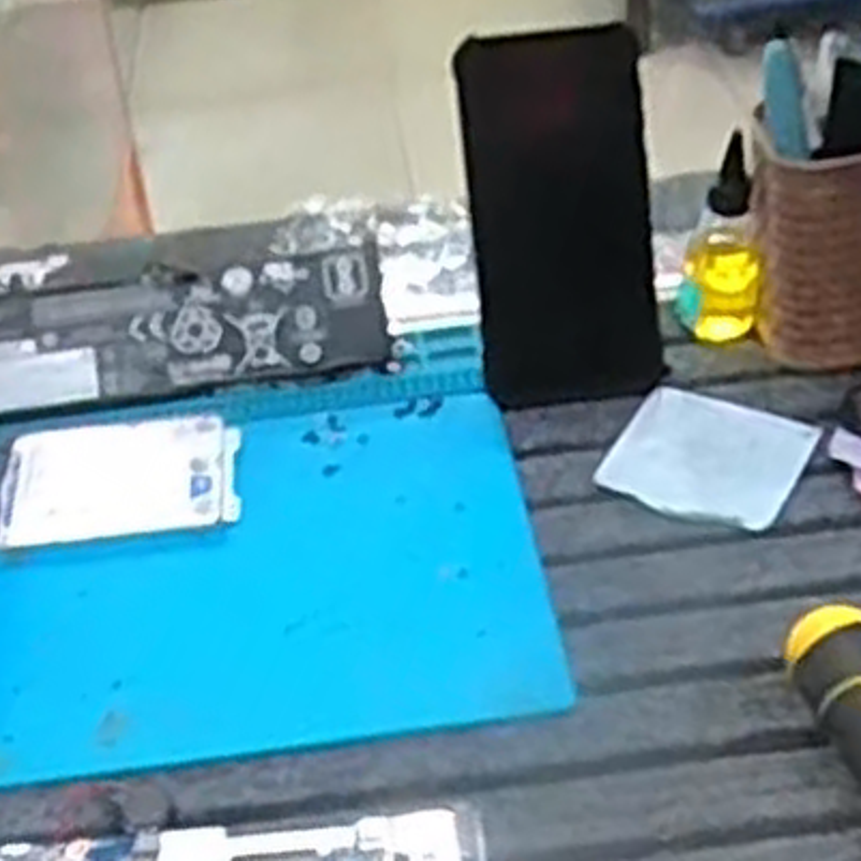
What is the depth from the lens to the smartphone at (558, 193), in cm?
67.3
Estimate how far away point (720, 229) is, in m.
0.690
